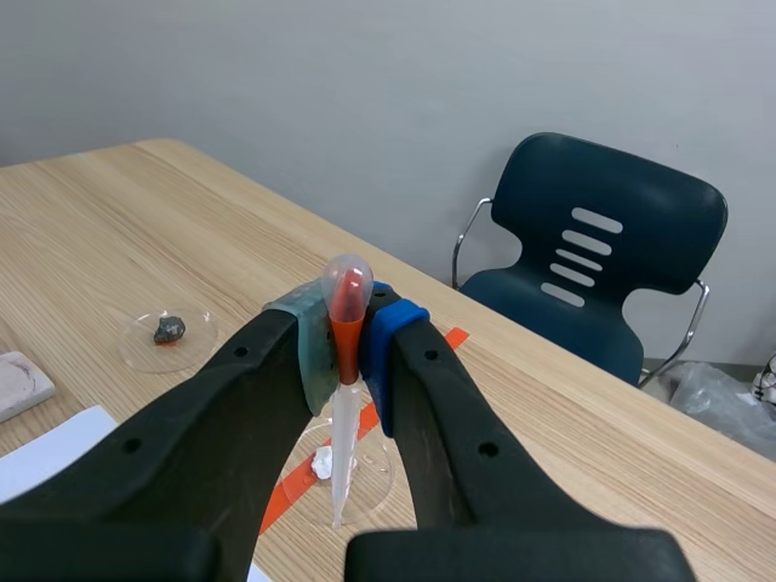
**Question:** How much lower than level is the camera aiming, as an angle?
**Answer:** 37°.

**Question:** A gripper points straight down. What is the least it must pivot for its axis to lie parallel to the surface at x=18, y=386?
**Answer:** 88°.

